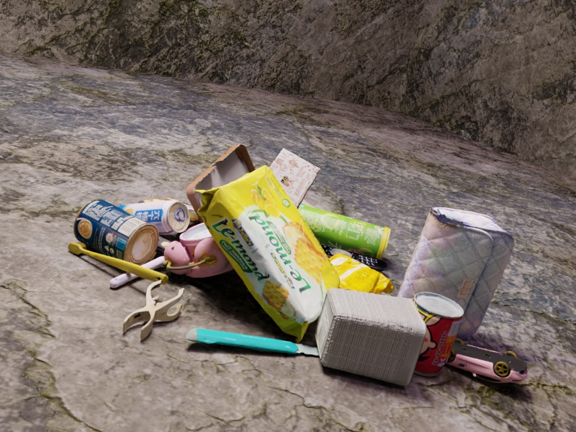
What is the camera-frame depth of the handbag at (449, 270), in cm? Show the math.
Edge pixels: (506, 230), (457, 336)
True size across the line of sight ~ 17.2 cm
Size in pixels = sqrt((506 - 457)**2 + (336 - 230)**2) = 117 px
Focal length ~ 620 px
Depth = focal length * true size / size in pixels = 620 * 17.2 / 117 = 91.1 cm
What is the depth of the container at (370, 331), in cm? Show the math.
Edge pixels: (317, 320), (421, 346)
True size across the line of sight ~ 13.7 cm
Size in pixels = sqrt((421 - 317)**2 + (346 - 320)**2) = 107 px
Depth = focal length * true size / size in pixels = 620 * 13.7 / 107 = 79.4 cm
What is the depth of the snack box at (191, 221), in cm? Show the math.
Edge pixels: (148, 199), (165, 246)
True size across the line of sight ~ 8.8 cm
Size in pixels = sqrt((165 - 148)**2 + (246 - 199)**2) = 50 px
Depth = focal length * true size / size in pixels = 620 * 8.8 / 50 = 109.1 cm
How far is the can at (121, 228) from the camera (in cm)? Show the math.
Edge pixels: (77, 215), (155, 253)
True size across the line of sight ~ 13.2 cm
Size in pixels = sqrt((155 - 77)**2 + (253 - 215)**2) = 87 px
Depth = focal length * true size / size in pixels = 620 * 13.2 / 87 = 94.1 cm
